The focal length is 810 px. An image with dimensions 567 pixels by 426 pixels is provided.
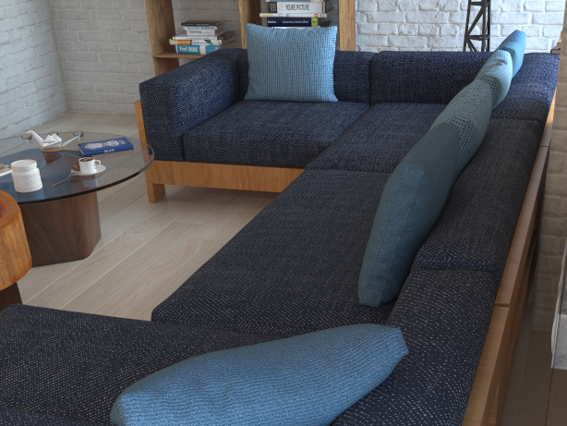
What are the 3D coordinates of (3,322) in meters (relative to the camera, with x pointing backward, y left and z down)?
(-2.31, 0.79, 0.31)

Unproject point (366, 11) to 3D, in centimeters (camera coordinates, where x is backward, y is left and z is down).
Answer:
(-556, -55, -129)

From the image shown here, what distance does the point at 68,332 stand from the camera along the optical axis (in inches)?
86.6

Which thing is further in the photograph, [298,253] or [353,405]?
[298,253]

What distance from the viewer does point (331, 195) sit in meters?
3.13

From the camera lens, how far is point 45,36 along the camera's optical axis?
6.30 metres

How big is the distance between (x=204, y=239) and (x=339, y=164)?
79 cm

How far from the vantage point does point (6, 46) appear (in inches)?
232

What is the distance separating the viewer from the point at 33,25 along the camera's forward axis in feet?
20.2

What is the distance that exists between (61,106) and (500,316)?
5194mm

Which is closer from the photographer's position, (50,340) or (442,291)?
(442,291)

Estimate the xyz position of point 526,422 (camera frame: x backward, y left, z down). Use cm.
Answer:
(-237, -75, 63)

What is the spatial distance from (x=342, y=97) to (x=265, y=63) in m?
0.46

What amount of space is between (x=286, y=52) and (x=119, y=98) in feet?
7.24

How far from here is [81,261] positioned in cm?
376

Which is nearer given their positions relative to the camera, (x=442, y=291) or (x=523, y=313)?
(x=442, y=291)

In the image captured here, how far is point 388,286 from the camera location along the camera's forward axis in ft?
7.29

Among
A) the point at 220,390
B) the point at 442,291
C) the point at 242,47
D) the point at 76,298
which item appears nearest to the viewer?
the point at 220,390

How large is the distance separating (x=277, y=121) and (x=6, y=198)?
153cm

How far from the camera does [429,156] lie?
7.26 feet

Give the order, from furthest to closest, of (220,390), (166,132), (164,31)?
(164,31)
(166,132)
(220,390)

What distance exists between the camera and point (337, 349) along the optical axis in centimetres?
146

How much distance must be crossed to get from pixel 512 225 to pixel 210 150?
2219mm
